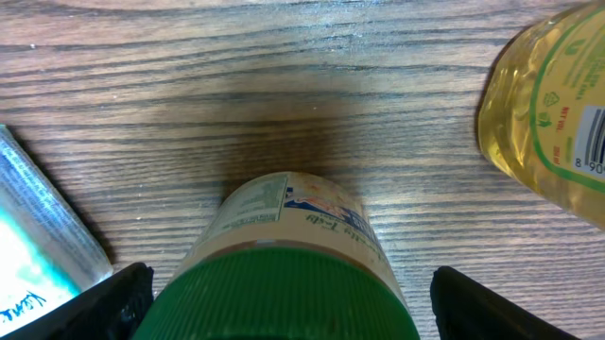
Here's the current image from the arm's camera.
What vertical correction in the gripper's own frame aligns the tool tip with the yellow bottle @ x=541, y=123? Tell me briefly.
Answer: The gripper should go 0.047 m up.
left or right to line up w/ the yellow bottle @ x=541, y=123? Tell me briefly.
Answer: Measured against the claw, the yellow bottle @ x=541, y=123 lies right.
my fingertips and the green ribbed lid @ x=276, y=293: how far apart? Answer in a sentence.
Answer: From the fingertips, the distance to the green ribbed lid @ x=276, y=293 comes to 0.038 m.
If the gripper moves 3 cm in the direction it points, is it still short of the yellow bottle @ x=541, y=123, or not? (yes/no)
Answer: no
